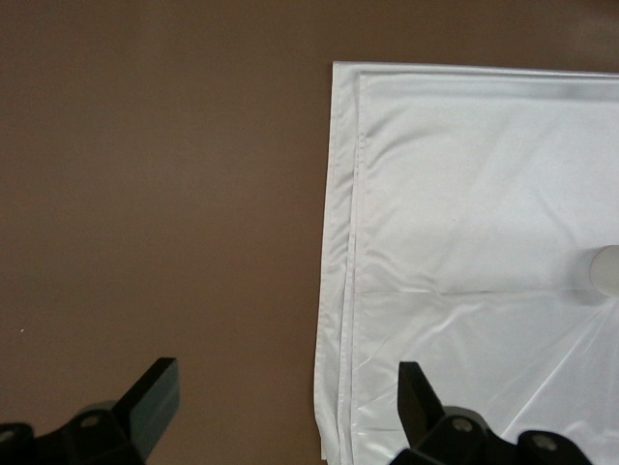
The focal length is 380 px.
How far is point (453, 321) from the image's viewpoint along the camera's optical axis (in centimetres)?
63.5

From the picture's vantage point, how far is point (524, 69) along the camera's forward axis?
59.0 centimetres

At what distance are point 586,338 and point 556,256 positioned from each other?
155 mm

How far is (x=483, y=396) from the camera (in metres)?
0.65

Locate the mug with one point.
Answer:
(608, 271)

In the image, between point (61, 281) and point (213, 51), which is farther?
point (61, 281)

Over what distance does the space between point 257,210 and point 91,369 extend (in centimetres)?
40.5

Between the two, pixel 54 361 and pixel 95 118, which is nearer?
pixel 95 118

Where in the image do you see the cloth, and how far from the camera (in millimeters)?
(464, 242), 621 millimeters

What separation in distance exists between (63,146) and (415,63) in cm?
58.7

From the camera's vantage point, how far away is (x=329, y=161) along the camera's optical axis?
0.61 m

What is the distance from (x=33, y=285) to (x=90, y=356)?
0.16 m

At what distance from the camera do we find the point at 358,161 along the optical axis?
23.91 inches

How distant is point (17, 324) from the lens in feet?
2.10

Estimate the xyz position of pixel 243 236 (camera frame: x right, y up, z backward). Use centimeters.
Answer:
(-11.5, 0.0, -62.4)

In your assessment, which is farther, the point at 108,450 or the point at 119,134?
the point at 119,134

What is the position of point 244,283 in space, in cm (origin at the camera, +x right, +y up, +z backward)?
(-11.5, -7.8, -63.2)

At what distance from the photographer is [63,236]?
62.5 centimetres

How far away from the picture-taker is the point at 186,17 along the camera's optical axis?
589mm
